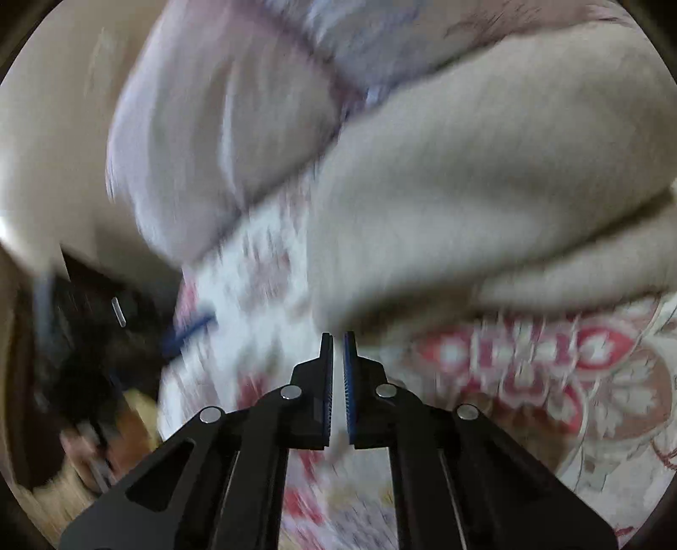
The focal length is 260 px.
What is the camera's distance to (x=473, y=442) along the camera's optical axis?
0.06m

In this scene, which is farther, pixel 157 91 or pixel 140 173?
pixel 140 173

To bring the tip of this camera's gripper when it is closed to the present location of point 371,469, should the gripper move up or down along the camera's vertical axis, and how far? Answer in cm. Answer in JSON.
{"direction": "down", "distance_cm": 8.9}

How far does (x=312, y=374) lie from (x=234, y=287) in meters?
0.28

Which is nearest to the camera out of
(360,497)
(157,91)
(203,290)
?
(360,497)

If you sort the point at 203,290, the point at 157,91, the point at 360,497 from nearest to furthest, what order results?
the point at 360,497 → the point at 157,91 → the point at 203,290

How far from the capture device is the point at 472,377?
118 mm

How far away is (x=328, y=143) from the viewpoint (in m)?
0.29

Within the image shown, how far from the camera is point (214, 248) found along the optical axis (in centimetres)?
45.5

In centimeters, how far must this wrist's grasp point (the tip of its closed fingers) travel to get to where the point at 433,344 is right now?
5.4

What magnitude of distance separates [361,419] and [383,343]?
0.301 feet

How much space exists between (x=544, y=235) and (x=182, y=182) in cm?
43.3

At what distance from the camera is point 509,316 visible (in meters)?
0.11

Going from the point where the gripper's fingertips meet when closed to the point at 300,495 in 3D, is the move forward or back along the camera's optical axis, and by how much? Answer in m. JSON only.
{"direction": "forward", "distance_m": 0.036}

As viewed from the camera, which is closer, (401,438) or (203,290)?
(401,438)

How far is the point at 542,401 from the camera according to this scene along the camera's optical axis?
87 mm

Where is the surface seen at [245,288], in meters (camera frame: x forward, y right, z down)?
(0.314, -0.117, 0.012)

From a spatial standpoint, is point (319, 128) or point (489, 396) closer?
point (489, 396)

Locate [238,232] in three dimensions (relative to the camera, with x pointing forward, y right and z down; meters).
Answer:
(0.385, -0.156, -0.074)

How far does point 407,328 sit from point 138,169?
45.2cm

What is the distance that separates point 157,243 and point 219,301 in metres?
0.24

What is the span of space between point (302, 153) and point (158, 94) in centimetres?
22.4

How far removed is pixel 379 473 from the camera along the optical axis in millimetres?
133

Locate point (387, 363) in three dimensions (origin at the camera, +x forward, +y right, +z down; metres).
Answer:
(0.157, 0.031, 0.053)

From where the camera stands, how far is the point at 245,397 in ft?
0.81

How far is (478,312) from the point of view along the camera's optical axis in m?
0.12

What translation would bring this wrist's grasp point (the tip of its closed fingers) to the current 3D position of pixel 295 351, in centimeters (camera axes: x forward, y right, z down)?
(8.7, -3.8, 2.6)
